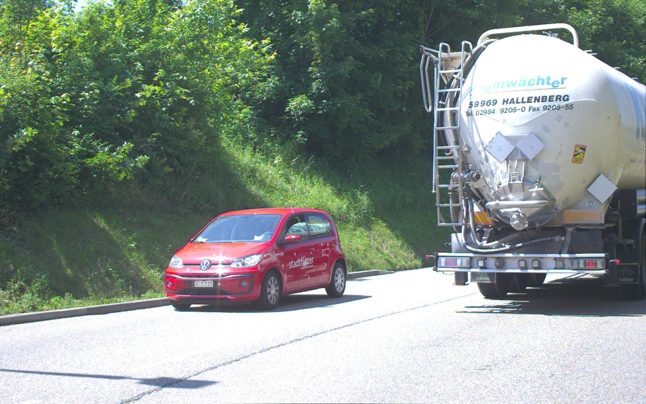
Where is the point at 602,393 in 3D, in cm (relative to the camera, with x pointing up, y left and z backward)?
(-158, -230, -941)

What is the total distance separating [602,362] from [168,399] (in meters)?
4.30

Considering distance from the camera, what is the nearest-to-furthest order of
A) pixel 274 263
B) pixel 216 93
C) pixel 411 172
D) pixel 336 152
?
pixel 274 263 → pixel 216 93 → pixel 336 152 → pixel 411 172

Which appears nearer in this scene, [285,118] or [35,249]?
[35,249]

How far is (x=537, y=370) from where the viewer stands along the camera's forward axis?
35.1 feet

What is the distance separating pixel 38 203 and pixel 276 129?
39.3 feet

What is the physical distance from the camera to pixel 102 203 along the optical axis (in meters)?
21.0

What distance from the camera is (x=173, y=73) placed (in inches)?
936

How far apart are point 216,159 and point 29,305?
9.25m

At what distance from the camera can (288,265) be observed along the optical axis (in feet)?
54.9

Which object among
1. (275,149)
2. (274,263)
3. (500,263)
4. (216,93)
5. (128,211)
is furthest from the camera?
(275,149)

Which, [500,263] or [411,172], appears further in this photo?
[411,172]

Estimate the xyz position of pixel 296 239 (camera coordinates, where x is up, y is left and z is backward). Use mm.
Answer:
(-623, 368, -17186)

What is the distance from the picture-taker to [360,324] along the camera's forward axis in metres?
14.9

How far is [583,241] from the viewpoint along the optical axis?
48.8ft

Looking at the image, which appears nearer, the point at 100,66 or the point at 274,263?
the point at 274,263

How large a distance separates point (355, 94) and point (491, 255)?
736 inches

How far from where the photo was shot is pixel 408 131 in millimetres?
32216

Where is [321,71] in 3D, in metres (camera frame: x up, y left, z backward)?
(3.50, -0.03, -32.07)

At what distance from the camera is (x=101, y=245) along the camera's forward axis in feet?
64.3

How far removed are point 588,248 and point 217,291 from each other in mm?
5266

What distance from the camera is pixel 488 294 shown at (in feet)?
57.3

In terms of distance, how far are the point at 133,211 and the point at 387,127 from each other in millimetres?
12195
